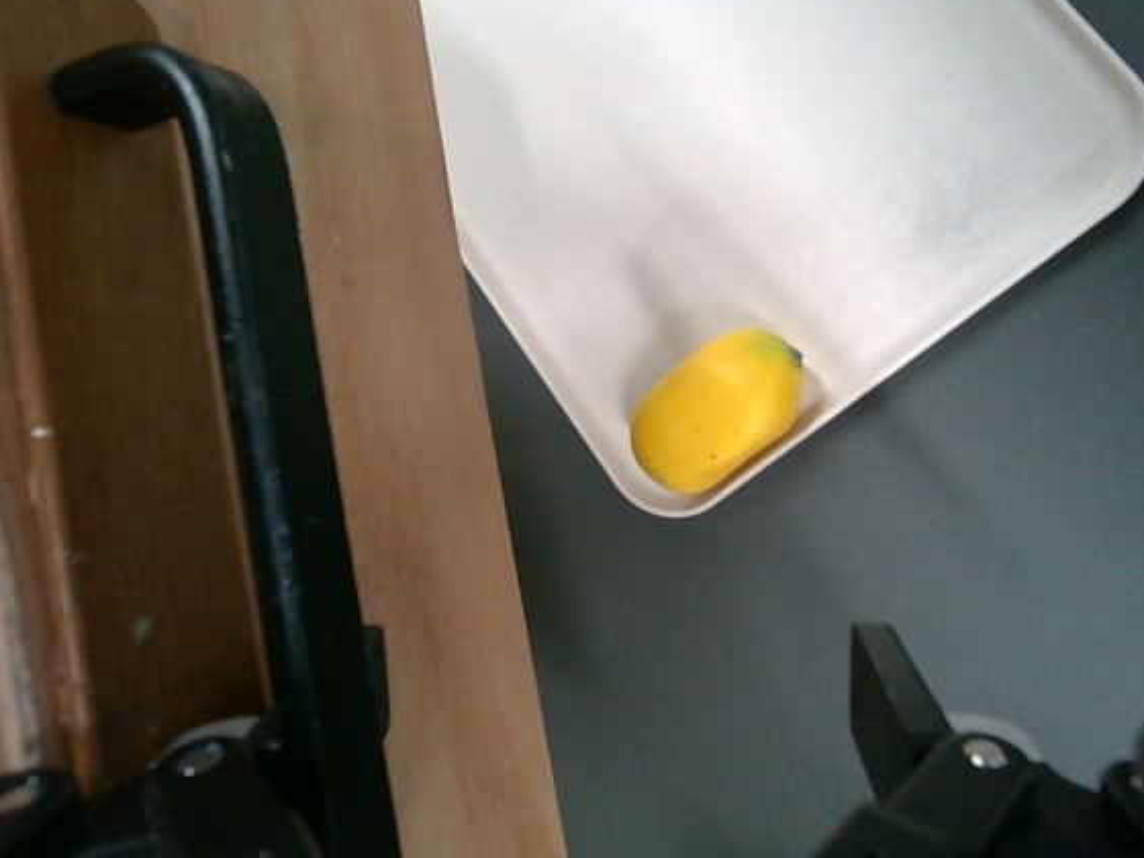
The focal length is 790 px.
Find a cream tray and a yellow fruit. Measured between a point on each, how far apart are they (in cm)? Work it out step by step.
Cream tray: pixel (816, 84), depth ≈ 33.6 cm
Yellow fruit: pixel (711, 415), depth ≈ 31.3 cm
Gap across the image ≈ 14.8 cm
Depth gap = 33.6 − 31.3 = 2.3 cm
Straight-line distance = √(gap across the image² + depth gap²) = √(14.8² + 2.3²) = 15.0 cm
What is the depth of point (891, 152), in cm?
32.6
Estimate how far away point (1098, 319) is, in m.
0.303
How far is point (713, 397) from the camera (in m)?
0.313
